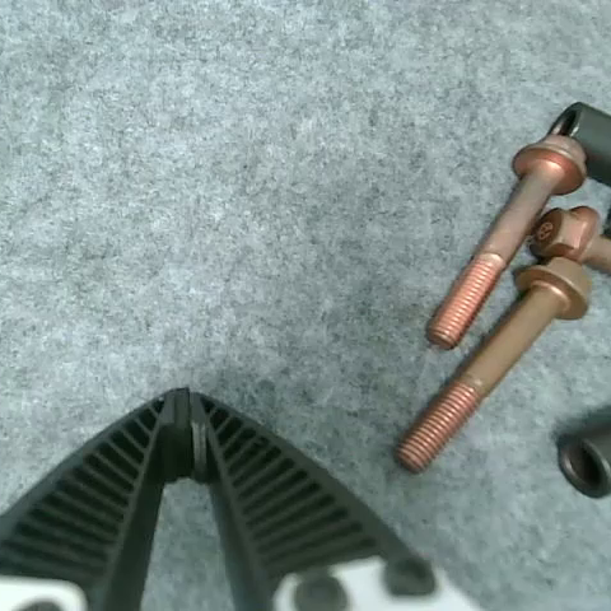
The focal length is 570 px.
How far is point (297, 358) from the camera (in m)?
0.162
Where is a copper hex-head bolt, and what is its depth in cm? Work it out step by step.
Location: (558, 287)
Endpoints: (406, 434), (580, 265)
Span in the image = sqrt((580 - 406)^2 + (434 - 265)^2) = 243 px
Physical span: about 7.0 cm
Depth = focal length * physical span / span in the image = 570 * 7.0 / 243 = 16.4 cm
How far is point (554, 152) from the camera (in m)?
0.172
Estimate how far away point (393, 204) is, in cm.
17.9
